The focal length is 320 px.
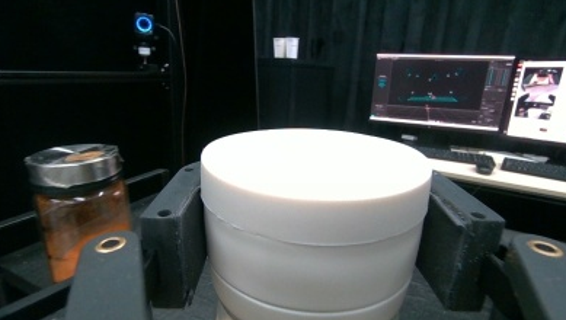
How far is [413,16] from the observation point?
6.787ft

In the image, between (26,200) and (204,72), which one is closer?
(26,200)

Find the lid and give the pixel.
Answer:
(317, 182)

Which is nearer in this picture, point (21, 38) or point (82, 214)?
point (82, 214)

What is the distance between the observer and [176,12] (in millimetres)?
1209

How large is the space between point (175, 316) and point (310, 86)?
1.710 meters

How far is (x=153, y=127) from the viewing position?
1327 mm

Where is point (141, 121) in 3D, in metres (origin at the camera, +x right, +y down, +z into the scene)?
(-0.573, -0.157, 1.272)

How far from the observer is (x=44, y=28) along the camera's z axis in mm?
917

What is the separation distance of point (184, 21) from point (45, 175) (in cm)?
121.6

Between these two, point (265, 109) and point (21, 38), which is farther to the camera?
point (265, 109)

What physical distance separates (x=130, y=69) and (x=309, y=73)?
94.4 centimetres

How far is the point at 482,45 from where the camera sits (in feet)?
6.270

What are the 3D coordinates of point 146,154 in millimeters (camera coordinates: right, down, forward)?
(-574, -22, 1317)

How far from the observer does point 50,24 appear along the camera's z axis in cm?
93.1

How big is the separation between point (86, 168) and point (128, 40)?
1176mm

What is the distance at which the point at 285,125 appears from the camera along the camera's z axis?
1.659 meters

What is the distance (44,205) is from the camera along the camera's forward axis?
190 millimetres
